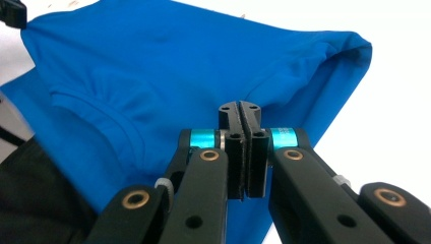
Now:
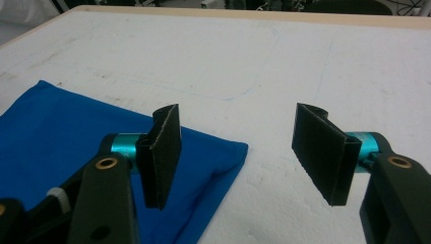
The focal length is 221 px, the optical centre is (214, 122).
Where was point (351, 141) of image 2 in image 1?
on the gripper
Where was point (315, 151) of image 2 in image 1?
on the gripper
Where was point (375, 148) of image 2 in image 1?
on the gripper
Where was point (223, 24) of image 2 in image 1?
out of view
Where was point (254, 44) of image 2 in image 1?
out of view
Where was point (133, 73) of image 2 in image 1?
out of view
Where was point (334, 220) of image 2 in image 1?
out of view
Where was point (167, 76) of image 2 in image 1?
out of view
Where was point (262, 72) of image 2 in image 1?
out of view
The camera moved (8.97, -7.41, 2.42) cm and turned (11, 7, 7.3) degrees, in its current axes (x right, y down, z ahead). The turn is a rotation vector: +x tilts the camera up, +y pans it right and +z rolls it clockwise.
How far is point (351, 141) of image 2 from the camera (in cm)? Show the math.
Match in image 1: it moves with the camera, so can't triangulate
Depth ≈ 7.2 cm
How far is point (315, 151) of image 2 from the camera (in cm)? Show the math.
Match in image 1: it moves with the camera, so can't triangulate
Depth ≈ 9.0 cm
